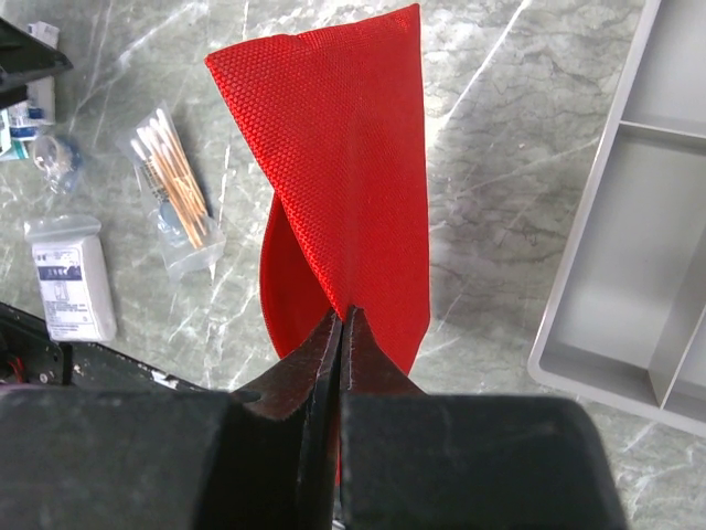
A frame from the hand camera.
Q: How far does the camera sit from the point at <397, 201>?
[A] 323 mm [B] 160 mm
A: B
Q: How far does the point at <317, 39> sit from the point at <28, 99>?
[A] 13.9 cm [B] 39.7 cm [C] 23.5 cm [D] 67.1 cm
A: B
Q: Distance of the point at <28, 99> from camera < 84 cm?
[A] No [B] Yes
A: B
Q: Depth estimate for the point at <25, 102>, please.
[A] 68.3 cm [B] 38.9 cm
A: B
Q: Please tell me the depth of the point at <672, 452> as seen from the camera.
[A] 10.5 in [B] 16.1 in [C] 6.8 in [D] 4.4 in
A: A
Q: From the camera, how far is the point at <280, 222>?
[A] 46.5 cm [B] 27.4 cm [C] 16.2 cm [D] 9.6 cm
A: C
